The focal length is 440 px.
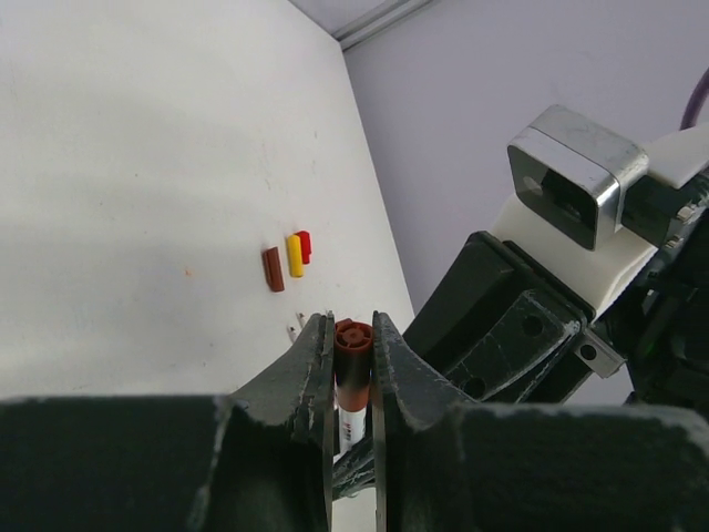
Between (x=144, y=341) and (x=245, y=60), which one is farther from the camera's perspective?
(x=245, y=60)

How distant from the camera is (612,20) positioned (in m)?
0.57

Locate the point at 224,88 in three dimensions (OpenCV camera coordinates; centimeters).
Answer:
(-12.6, -17.6, 41.8)

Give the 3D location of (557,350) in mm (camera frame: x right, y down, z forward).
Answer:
(76, 30, 162)

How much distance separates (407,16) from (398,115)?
0.16m

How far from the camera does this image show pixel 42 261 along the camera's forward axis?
0.24 metres

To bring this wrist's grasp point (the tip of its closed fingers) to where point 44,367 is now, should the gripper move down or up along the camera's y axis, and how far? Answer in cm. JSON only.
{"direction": "down", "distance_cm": 3.2}

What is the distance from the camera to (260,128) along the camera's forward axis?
1.487 feet

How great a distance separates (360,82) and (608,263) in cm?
66.6

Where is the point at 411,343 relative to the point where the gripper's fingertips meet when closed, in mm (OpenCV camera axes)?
(25, 14, 40)

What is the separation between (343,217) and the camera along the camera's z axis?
56.1 cm

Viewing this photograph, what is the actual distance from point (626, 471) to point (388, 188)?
714 mm

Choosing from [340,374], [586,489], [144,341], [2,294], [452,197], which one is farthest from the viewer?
[452,197]

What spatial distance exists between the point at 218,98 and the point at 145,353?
251mm

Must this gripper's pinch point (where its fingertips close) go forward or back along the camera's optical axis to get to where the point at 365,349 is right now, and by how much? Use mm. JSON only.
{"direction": "back", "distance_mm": 29}

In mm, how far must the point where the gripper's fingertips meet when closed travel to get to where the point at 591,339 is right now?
93

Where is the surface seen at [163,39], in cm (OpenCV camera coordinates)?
(-16.2, -19.5, 36.3)

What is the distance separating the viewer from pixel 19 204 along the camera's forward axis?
0.23 m

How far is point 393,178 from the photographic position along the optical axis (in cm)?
72.2

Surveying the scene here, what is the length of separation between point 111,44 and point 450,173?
493 mm

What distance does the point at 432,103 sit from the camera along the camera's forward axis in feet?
2.26

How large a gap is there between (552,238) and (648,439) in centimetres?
15.8

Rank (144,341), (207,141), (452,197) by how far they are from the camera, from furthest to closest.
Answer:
(452,197)
(207,141)
(144,341)

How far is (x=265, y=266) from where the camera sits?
39.8cm

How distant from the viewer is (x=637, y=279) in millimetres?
213

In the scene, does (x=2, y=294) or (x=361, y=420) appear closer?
(x=361, y=420)

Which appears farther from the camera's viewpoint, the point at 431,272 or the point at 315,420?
the point at 431,272
